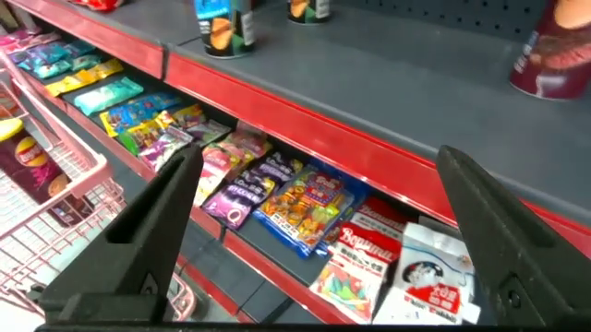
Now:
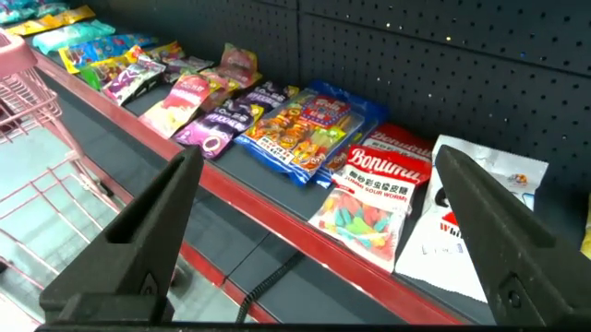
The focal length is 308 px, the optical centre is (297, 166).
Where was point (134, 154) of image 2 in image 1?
hidden
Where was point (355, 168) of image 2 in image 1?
[345, 245]
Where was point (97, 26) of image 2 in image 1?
[127, 84]
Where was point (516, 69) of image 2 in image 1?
hidden
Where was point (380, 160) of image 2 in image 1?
[364, 240]
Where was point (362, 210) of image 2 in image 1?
[349, 281]
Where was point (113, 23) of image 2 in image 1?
[139, 79]
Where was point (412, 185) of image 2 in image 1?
[385, 265]
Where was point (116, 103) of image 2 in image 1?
[153, 170]
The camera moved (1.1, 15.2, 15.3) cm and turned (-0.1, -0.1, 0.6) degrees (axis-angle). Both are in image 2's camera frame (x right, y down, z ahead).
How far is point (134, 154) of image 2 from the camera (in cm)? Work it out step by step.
Same point in image 1: hidden, so can't triangulate
Depth by eye ≈ 113.7 cm
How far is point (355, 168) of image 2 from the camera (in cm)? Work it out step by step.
Same point in image 1: (345, 245)
Lens distortion: small
Without the rotation = (345, 245) rotated by (0.1, 0.1, -0.6) degrees = (346, 244)
Disparity in y = 244 - 168 = 76 px
Pixels from centre = 244 - 166 = 78 px
Depth = (focal length · move down - pixels from centre · move ahead) / disparity = (308 · 15.2 - 78 · 15.3) / 76 = (4681.6 - 1193.4) / 76 = 3488.2 / 76 = 45.9 cm
